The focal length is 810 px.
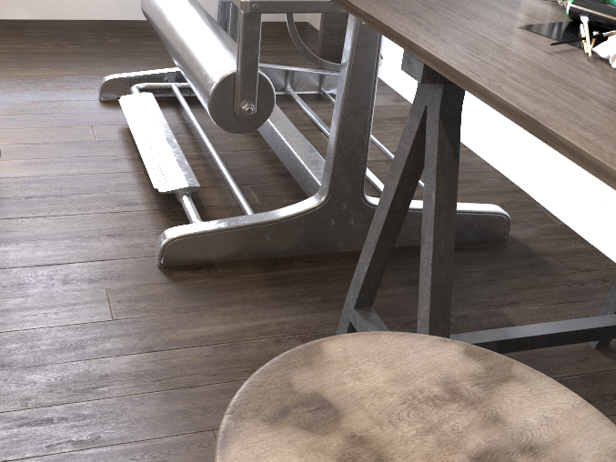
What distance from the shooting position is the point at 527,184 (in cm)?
226

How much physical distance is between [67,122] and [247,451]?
6.50 feet

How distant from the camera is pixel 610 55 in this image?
974 millimetres

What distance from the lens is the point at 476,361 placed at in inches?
26.6

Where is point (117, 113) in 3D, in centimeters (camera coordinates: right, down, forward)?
(-59, -37, 246)

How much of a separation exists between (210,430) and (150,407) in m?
0.11

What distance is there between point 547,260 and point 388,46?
4.30 ft

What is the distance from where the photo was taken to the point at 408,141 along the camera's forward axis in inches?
43.3

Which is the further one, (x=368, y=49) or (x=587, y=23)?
(x=368, y=49)

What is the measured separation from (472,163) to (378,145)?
0.93 feet

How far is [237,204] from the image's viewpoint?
6.61 ft

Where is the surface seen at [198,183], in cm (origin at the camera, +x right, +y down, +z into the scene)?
(-26, -11, 191)

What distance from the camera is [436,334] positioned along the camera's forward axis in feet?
3.58

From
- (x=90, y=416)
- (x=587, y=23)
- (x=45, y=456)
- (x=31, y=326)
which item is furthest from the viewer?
(x=31, y=326)

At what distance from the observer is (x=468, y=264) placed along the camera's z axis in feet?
6.14

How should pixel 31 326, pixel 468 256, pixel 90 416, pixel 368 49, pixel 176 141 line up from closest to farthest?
1. pixel 90 416
2. pixel 31 326
3. pixel 368 49
4. pixel 468 256
5. pixel 176 141

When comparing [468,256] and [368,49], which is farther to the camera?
[468,256]

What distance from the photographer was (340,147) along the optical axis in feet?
5.64

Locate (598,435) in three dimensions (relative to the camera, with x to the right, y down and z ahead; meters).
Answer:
(0.21, 0.15, 0.61)

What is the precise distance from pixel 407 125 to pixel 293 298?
656 millimetres

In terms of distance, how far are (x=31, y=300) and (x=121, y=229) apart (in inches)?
13.1

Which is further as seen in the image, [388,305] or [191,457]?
[388,305]

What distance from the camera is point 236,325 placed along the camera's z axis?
156 centimetres
